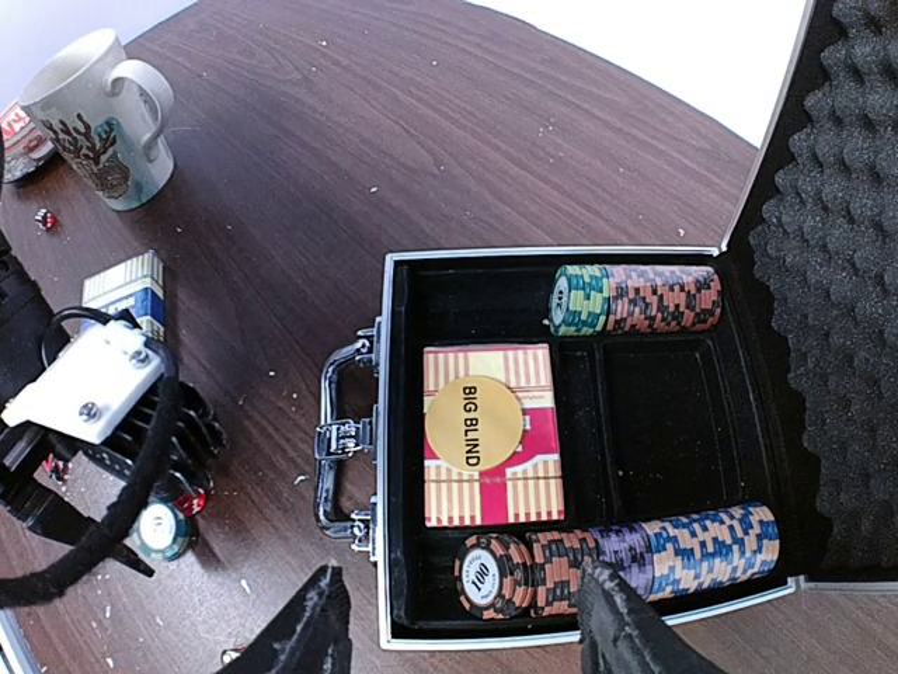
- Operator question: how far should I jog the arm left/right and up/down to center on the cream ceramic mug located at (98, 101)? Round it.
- 26cm left, then 14cm up
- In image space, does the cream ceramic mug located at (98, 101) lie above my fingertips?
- yes
